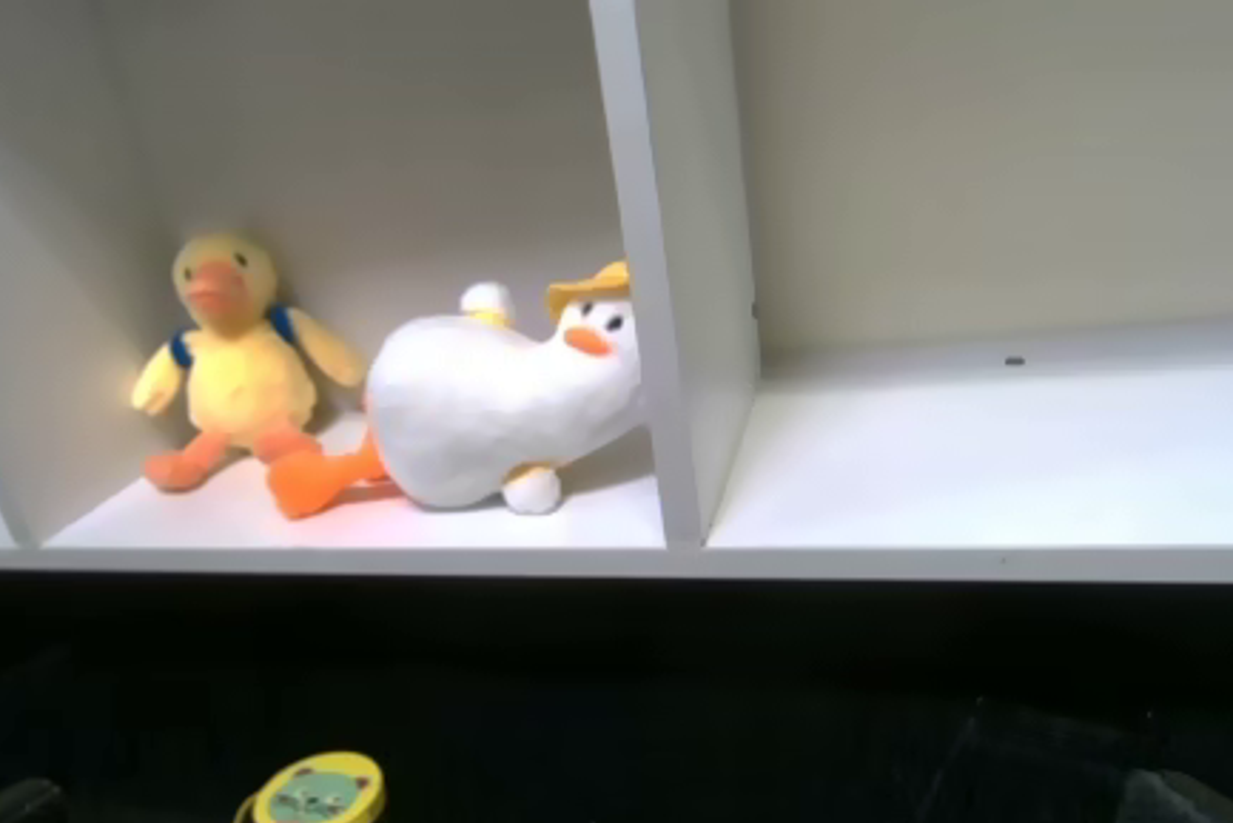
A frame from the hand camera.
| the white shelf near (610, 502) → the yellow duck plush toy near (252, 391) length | 213 millimeters |
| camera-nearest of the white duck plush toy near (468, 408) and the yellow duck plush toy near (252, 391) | The white duck plush toy |
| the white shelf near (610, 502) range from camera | 357 millimeters |
